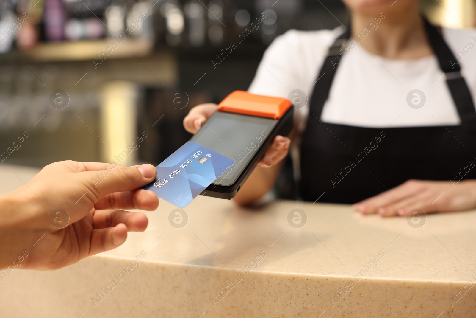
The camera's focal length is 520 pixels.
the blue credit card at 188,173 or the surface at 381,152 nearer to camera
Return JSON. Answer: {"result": "blue credit card at 188,173"}
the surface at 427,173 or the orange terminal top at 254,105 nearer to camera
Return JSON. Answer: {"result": "orange terminal top at 254,105"}
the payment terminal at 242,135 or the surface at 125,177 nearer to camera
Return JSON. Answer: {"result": "surface at 125,177"}
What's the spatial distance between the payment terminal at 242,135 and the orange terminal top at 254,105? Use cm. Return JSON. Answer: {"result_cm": 6.0}
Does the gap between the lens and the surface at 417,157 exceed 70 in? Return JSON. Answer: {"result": false}
